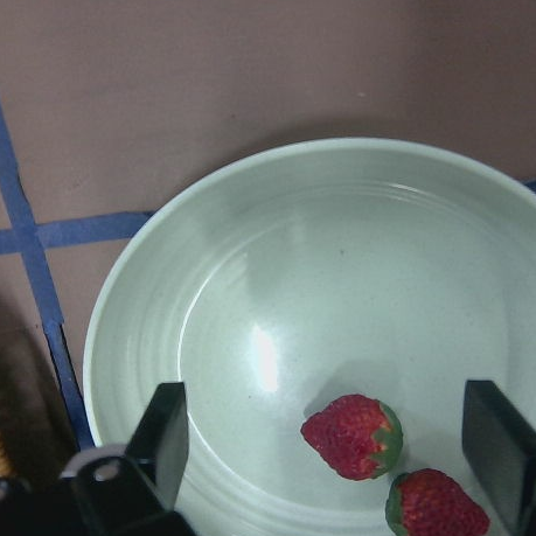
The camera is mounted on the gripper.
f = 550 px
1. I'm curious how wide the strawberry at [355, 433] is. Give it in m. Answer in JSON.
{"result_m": 0.032}
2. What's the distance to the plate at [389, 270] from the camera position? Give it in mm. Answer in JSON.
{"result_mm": 203}
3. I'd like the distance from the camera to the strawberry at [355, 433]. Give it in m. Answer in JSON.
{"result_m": 0.201}
